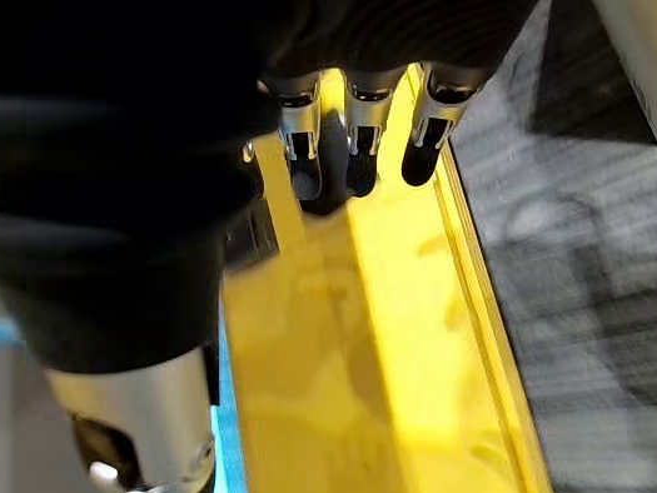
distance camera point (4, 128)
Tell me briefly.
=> Close to 4.3cm.
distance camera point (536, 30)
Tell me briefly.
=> Roughly 56.2cm from the viewpoint.
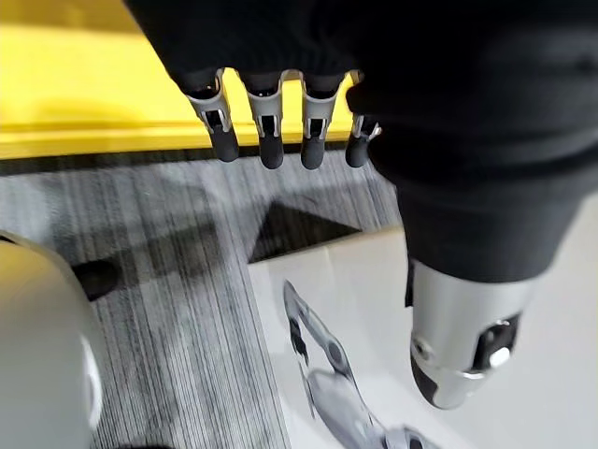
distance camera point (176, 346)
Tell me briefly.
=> Close to 51.4cm.
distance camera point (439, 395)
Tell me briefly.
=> Roughly 11.6cm from the viewpoint.
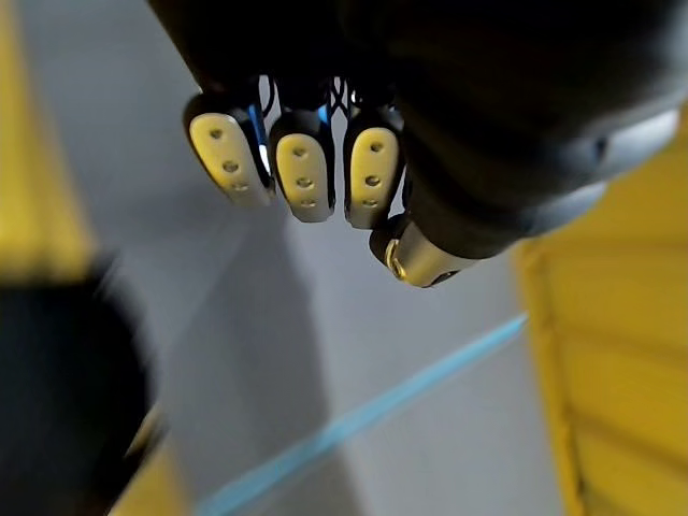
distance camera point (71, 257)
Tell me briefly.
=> Close to 17.4cm.
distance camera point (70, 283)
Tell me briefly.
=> Roughly 10.3cm from the viewpoint.
